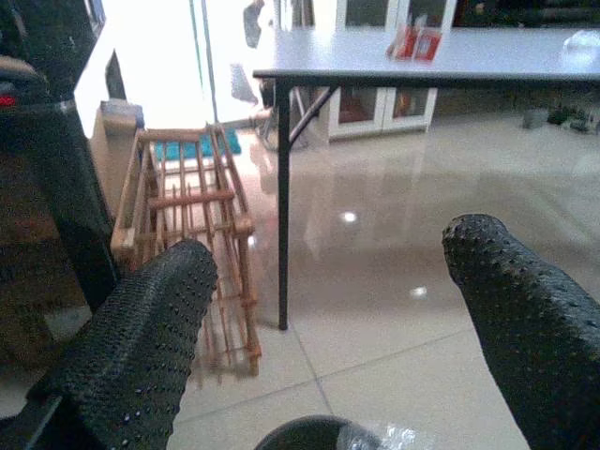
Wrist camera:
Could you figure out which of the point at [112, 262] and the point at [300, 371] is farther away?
the point at [300, 371]
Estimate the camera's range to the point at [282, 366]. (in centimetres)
96.9cm
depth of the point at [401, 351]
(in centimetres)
101.2cm
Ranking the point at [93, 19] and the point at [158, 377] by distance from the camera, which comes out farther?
the point at [93, 19]
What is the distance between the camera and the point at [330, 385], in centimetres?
92.8cm
